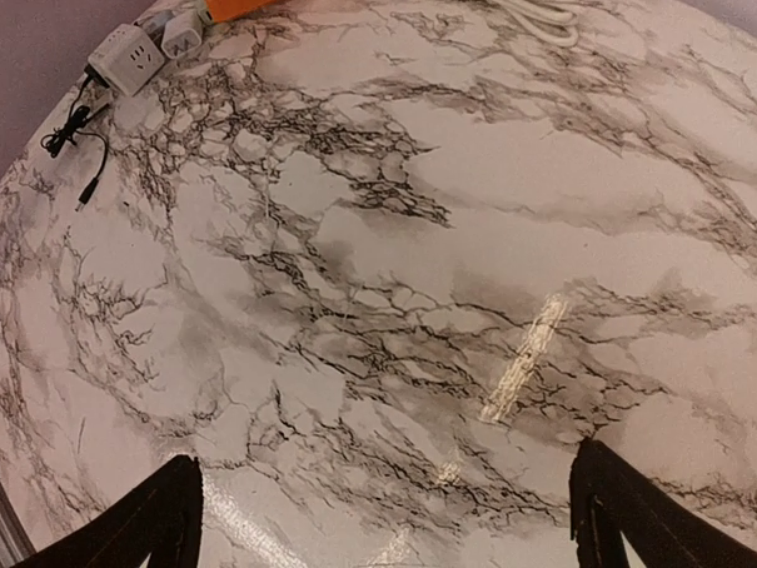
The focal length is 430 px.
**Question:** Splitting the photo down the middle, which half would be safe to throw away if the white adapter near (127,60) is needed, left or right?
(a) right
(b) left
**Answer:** (a)

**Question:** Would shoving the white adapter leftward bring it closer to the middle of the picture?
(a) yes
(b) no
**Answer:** (b)

